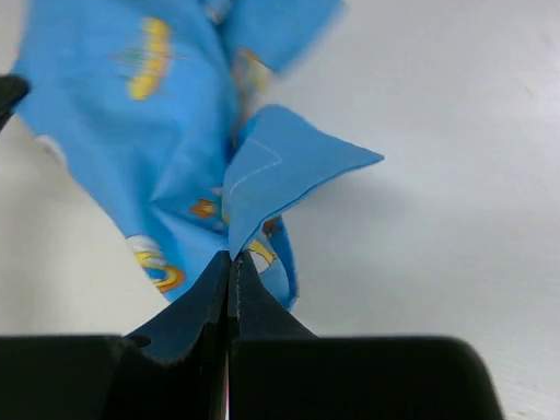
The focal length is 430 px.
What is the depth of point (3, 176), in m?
0.557
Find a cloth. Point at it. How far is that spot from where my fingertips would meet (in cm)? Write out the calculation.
Where the fingertips would meet: at (234, 259), depth ≈ 14.9 cm
Cloth: at (129, 69), depth ≈ 28.9 cm
Forward = object depth - fingertip depth = 28.9 - 14.9 = 14.0 cm
Right of the fingertips ≈ -7.5 cm
Down from the fingertips ≈ -10.9 cm
Total distance = sqrt(forward^2 + right^2 + down^2) = sqrt(14.0^2 + (-7.5)^2 + (-10.9)^2) = 19.3 cm
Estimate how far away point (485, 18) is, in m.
0.240
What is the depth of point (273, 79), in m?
0.318
